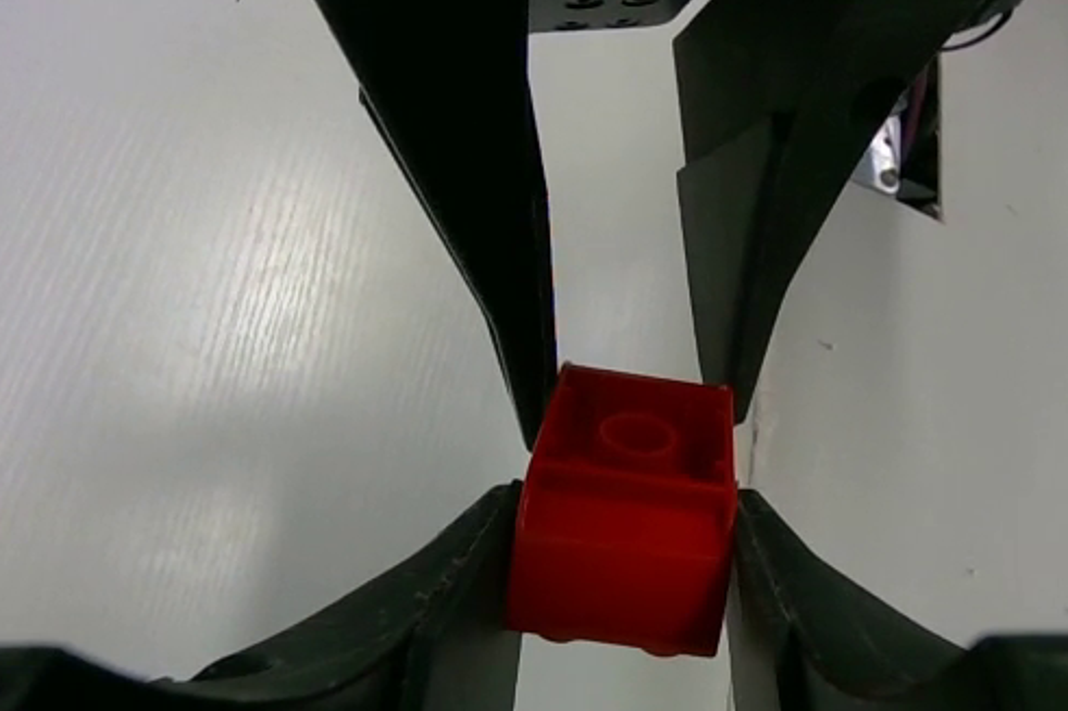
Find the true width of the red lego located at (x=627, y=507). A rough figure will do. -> About 3 cm across.
